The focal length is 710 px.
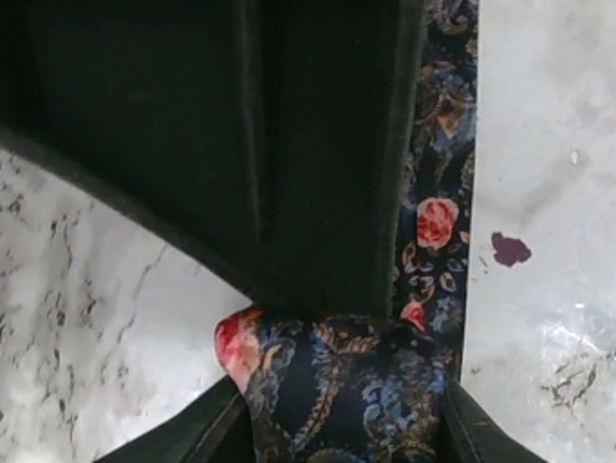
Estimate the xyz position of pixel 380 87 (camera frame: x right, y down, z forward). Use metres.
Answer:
(0.011, -0.022, 0.110)

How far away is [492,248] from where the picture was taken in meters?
0.161

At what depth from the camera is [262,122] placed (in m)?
0.111

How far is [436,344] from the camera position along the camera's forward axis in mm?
131

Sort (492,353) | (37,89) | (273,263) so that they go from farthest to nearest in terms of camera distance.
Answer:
(492,353)
(273,263)
(37,89)

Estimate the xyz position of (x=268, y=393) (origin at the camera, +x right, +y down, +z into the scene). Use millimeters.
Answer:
(-7, 28, 122)

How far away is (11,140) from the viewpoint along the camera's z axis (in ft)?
0.343

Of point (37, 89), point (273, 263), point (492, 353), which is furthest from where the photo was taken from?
point (492, 353)

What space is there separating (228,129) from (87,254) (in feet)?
0.229

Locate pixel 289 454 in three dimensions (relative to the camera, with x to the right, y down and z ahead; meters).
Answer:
(-0.003, 0.038, 0.119)

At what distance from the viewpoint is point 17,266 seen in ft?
0.548

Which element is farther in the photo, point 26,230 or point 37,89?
point 26,230

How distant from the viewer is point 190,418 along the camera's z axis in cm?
10.9

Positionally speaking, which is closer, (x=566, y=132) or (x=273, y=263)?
(x=273, y=263)

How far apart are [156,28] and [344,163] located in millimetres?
35

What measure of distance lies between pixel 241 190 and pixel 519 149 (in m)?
0.081

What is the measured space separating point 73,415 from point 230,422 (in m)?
0.059

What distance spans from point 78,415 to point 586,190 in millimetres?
126

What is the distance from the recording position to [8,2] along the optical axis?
0.322 ft

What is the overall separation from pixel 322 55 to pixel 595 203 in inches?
3.48

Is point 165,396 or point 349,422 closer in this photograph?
point 349,422

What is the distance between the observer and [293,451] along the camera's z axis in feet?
0.390

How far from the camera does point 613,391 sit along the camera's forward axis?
0.484 feet
